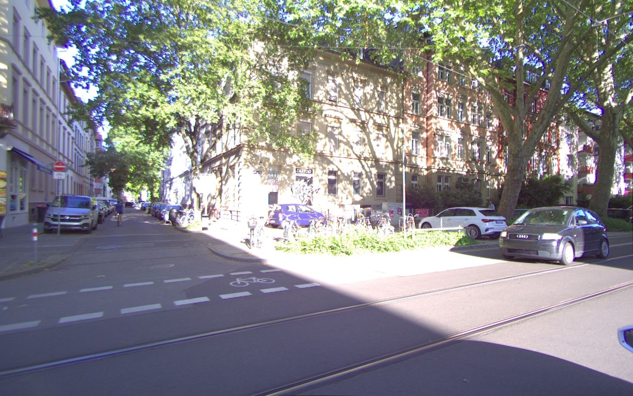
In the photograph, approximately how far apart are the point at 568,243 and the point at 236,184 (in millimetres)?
18201

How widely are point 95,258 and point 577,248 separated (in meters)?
13.8

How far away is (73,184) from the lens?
1579 inches

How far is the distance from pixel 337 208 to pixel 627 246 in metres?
14.4

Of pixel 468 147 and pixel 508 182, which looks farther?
pixel 468 147

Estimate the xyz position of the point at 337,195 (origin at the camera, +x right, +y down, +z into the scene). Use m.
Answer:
(1.41, -0.39, 25.09)

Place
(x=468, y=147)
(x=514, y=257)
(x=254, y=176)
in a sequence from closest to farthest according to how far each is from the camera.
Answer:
(x=514, y=257) → (x=254, y=176) → (x=468, y=147)

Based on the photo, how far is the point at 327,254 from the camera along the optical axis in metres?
10.1

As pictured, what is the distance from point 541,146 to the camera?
1588 inches

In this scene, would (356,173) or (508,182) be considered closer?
(508,182)

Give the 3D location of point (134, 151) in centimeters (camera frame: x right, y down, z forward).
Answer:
(-2384, -605, 4203)

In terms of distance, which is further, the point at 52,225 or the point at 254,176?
the point at 254,176

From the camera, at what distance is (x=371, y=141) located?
26897 mm

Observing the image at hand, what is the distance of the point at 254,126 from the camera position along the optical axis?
1791cm

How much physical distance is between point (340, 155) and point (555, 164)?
34494mm

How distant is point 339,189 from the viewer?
2522cm

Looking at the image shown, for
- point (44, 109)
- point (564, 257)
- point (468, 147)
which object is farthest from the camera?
point (468, 147)

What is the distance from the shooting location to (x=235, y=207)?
71.3ft

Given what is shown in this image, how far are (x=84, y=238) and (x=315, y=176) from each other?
47.6 feet

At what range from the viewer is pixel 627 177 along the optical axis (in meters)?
56.9

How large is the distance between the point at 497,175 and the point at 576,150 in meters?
21.1

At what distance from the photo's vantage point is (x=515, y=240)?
927cm

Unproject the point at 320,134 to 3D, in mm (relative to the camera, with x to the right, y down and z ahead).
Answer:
(139, -4749, 24340)
